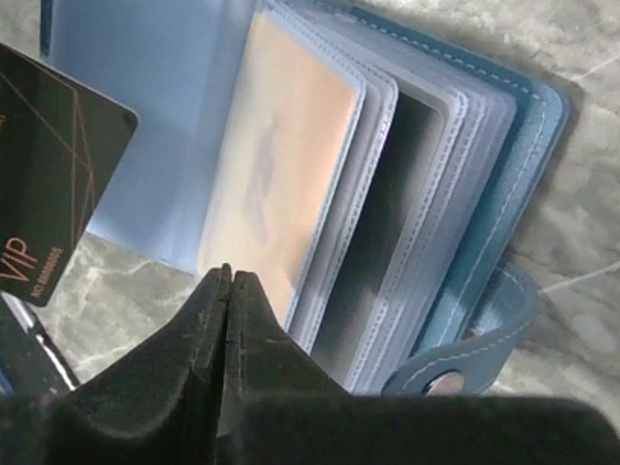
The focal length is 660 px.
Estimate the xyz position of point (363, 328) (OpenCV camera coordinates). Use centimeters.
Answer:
(1.3, 2.3, 16.3)

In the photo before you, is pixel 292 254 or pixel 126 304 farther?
pixel 126 304

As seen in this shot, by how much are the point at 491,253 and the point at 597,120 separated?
37 millimetres

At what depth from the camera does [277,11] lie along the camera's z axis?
0.163 metres

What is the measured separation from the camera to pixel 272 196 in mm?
165

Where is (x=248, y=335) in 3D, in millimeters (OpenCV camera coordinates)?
(-10, 16, 102)

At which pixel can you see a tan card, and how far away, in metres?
(281, 163), 0.161 metres

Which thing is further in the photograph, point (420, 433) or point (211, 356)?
point (211, 356)

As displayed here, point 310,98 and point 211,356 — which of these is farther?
point 310,98

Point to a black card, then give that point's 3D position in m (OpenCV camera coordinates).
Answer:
(14, 184), at (-0.083, -0.013, 0.179)

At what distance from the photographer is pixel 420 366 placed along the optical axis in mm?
135

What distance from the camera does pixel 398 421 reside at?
0.033 meters

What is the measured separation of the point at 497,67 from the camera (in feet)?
0.478

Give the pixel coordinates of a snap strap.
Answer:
(446,366)

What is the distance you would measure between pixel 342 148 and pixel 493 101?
33 millimetres

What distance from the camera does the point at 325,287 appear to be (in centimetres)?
15.4

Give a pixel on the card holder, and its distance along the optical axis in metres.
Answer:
(149,53), 0.185 metres

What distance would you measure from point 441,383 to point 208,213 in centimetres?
9.6

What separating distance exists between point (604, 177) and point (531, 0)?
0.040 m

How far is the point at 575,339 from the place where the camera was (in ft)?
0.514

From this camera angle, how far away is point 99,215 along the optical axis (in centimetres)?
21.4
